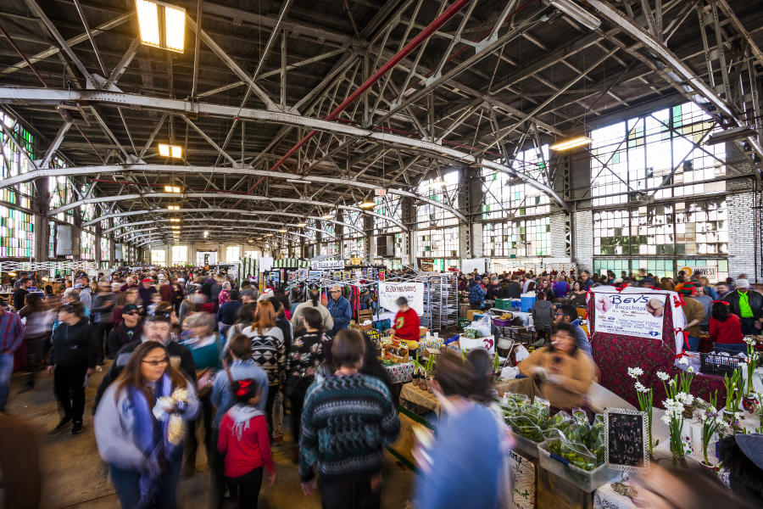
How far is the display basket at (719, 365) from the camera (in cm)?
321.7
